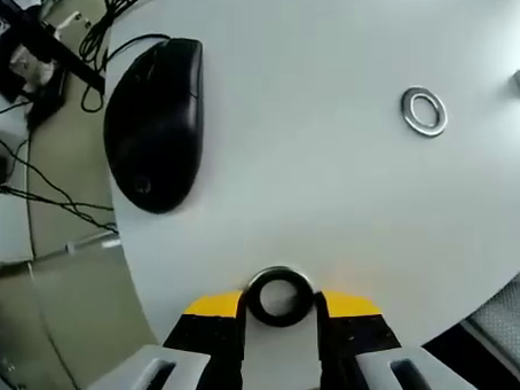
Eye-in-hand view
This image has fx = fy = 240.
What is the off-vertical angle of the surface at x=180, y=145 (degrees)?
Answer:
69
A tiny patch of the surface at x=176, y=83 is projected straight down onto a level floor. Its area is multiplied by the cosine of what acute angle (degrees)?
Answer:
6
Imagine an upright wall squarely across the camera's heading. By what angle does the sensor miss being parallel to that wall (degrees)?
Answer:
82
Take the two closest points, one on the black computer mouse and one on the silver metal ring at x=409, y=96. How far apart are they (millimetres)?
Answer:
128
